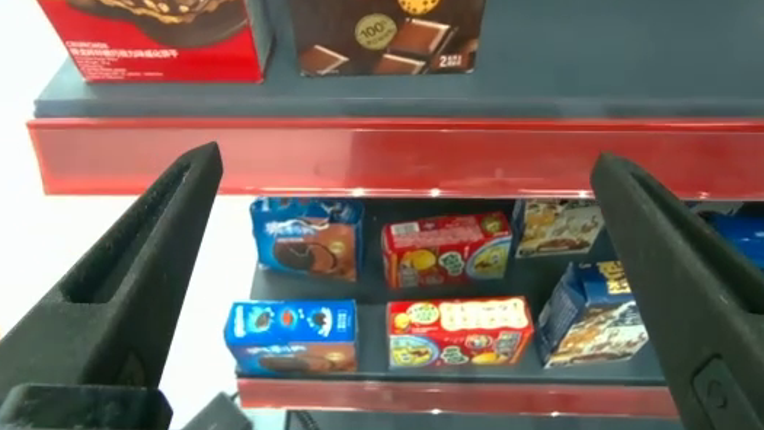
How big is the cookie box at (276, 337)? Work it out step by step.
Actual span: about 12.5 cm
Opposite edges: (226, 339), (355, 336)
Apparent span = sqrt((355 - 226)^2 + (339 - 336)^2) = 129 px
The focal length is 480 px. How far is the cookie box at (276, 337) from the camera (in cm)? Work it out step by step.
Depth = focal length * actual span / apparent span = 480 * 12.5 / 129 = 46.5 cm
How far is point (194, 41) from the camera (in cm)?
21.7
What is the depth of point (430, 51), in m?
0.23
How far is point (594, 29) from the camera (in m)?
0.26
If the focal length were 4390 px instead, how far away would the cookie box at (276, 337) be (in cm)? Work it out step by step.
Depth = focal length * actual span / apparent span = 4390 * 12.5 / 129 = 425.4 cm
